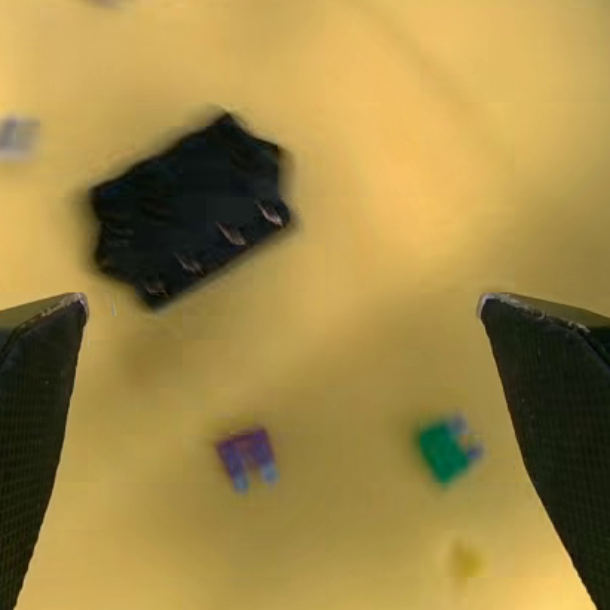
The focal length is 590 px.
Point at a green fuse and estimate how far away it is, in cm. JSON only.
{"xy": [448, 450], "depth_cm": 18.2}
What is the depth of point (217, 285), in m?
0.209
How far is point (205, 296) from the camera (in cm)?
20.9
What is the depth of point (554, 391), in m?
0.080
